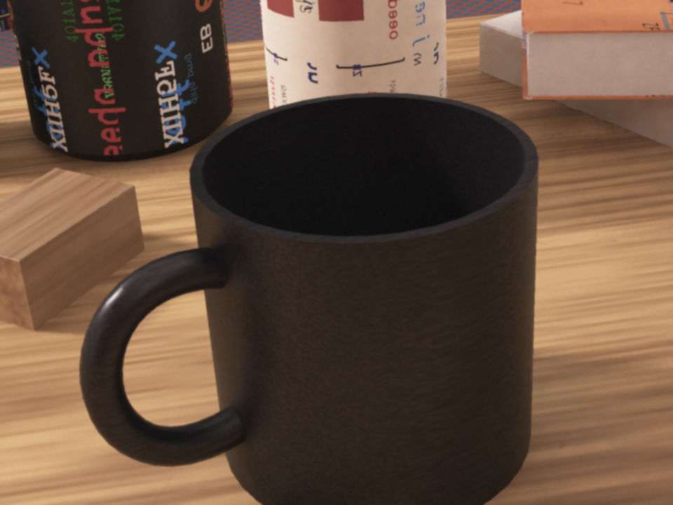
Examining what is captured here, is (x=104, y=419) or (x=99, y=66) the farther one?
(x=99, y=66)

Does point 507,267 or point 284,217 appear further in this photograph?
point 284,217

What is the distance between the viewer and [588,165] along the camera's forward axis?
46.9 centimetres

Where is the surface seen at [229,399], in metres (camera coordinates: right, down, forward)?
(-0.027, 0.037, 0.302)

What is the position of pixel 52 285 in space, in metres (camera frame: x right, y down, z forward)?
(-0.092, 0.011, 0.390)

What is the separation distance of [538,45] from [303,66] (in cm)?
10.1

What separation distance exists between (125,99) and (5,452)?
18.7 cm

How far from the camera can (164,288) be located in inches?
10.65

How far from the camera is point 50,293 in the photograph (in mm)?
390

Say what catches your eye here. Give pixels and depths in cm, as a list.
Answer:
- mug (348, 318): 26.5 cm

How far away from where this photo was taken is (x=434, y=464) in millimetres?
288

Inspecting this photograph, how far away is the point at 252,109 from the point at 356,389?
0.934 ft

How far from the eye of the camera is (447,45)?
597 millimetres

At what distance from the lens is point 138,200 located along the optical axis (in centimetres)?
46.5

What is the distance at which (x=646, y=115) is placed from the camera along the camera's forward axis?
48.3cm

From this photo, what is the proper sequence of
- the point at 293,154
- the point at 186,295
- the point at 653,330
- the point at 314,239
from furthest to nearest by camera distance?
the point at 186,295 → the point at 653,330 → the point at 293,154 → the point at 314,239

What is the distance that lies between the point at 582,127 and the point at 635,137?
0.02 meters

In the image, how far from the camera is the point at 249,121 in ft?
1.04
